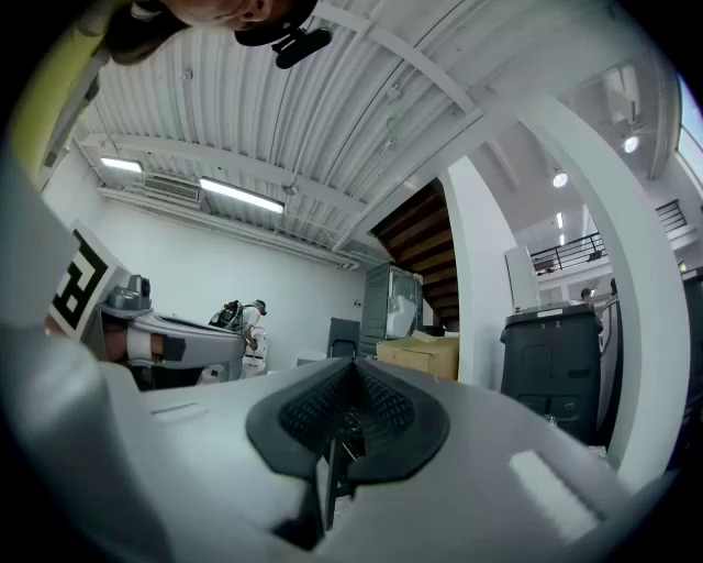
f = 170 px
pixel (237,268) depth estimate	2.68 meters
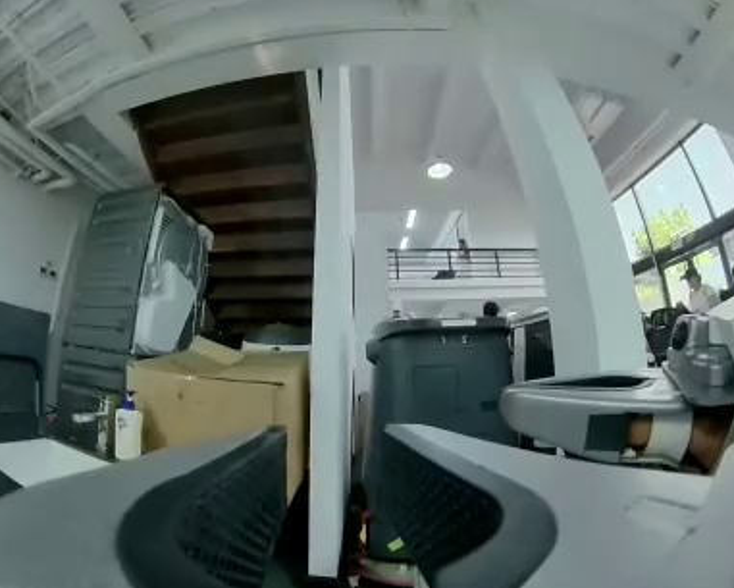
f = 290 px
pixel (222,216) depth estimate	2.06 meters
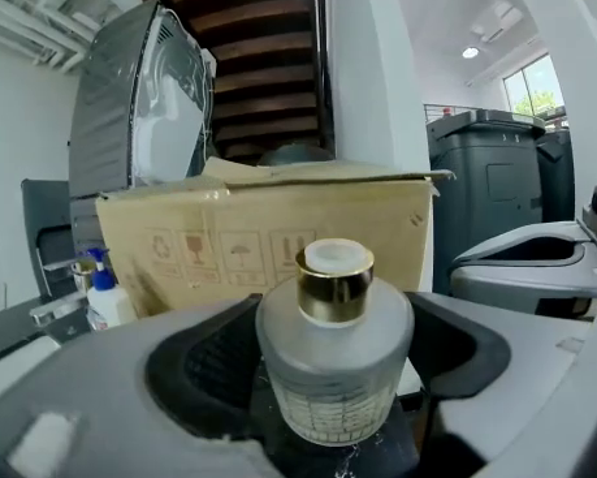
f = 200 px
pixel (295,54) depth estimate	1.13 meters
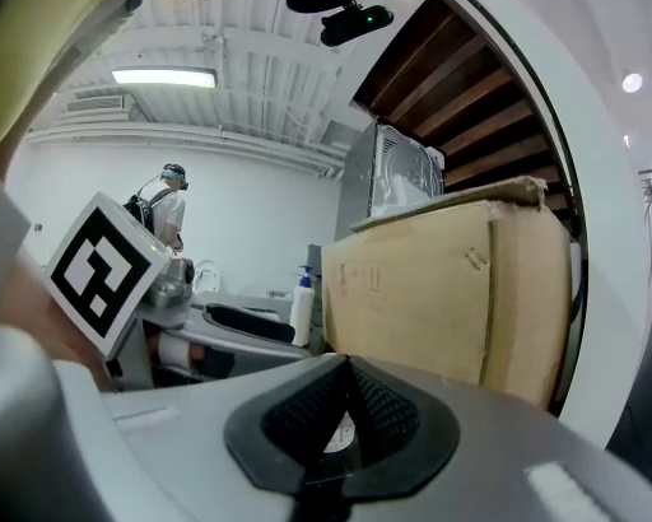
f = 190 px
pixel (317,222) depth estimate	2.79 meters
